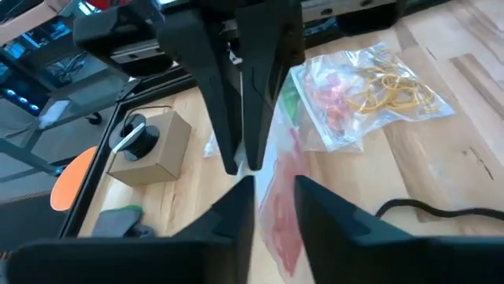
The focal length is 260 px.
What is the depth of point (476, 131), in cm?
27.3
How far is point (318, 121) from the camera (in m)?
0.352
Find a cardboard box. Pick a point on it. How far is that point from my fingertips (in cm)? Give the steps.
Where the fingertips would meet: at (277, 188), depth ≈ 11.0 cm
Cardboard box: at (156, 169), depth ≈ 38.3 cm
Forward = object depth - fingertip depth = 38.3 - 11.0 = 27.3 cm
Right of the fingertips ≈ -15.7 cm
Down from the fingertips ≈ 1.9 cm
Total distance = sqrt(forward^2 + right^2 + down^2) = sqrt(27.3^2 + (-15.7)^2 + 1.9^2) = 31.5 cm
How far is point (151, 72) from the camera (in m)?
0.190
